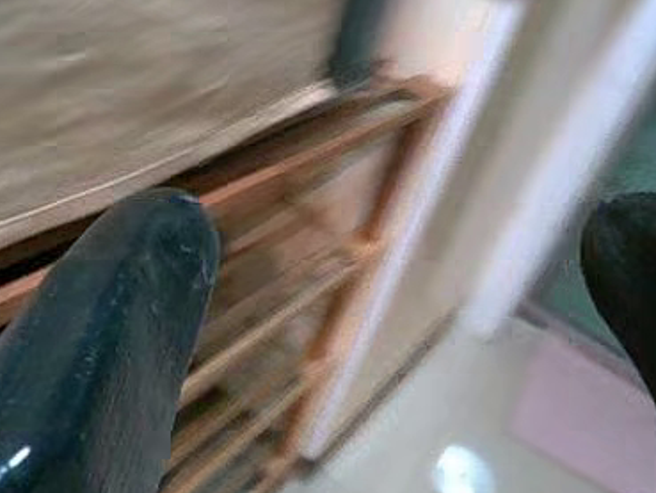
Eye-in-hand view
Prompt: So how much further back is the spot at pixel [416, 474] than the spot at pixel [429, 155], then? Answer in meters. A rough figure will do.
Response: 0.37 m

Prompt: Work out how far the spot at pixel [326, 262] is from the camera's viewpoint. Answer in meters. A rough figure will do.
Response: 0.73 m

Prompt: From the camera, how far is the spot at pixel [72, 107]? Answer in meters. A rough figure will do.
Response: 0.28 m

